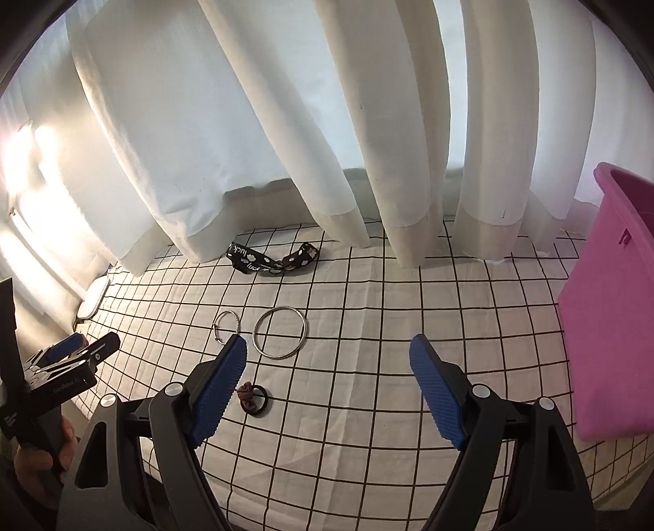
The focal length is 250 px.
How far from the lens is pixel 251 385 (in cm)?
26.5

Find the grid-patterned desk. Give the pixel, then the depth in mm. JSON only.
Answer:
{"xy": [388, 408], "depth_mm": 223}

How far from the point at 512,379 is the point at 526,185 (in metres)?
0.21

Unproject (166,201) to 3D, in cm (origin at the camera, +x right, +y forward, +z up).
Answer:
(-25.8, 32.8, 12.3)

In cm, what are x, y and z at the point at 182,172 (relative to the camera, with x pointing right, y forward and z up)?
(-22.0, 31.1, 16.0)

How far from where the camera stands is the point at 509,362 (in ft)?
0.69

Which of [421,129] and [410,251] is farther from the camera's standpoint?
[410,251]

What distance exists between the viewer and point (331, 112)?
0.27 m

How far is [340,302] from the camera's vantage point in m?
0.31

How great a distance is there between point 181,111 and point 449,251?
0.44m

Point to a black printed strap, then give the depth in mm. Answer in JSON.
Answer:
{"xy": [275, 259], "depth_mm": 388}

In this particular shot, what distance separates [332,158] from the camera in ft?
0.83

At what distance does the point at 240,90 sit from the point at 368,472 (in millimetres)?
478

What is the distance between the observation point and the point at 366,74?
0.495ft

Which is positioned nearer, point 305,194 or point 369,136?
point 369,136

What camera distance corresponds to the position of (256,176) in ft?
1.21

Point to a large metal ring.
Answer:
[280, 333]

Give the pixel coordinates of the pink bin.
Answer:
(613,310)

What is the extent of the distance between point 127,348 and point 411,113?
0.57m

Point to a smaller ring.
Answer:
(226, 324)

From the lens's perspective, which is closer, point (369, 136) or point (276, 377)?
point (369, 136)

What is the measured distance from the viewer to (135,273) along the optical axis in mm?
469

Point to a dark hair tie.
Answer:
(252,399)
